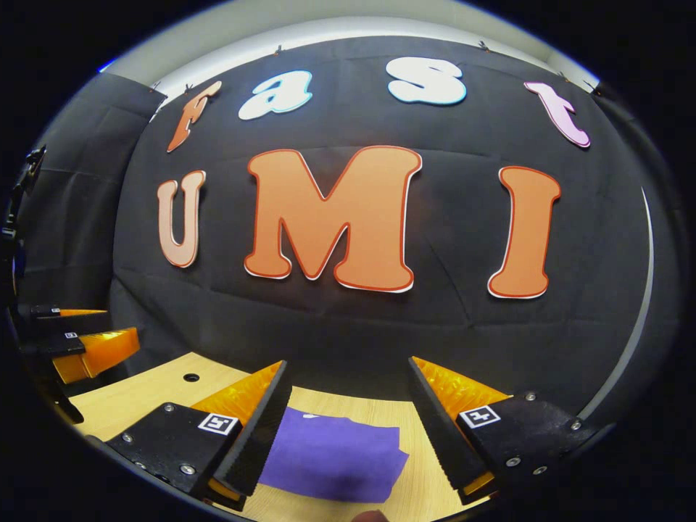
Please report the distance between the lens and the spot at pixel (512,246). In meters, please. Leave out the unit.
0.364
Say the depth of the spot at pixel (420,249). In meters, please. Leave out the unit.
0.400
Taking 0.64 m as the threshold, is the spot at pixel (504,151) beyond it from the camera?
no
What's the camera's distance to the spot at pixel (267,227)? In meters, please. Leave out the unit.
0.444
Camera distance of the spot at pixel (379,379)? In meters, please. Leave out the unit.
0.498
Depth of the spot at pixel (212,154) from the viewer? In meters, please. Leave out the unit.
0.466
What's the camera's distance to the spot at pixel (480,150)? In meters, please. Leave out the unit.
0.347
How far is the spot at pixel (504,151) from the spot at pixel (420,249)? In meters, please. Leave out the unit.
0.298
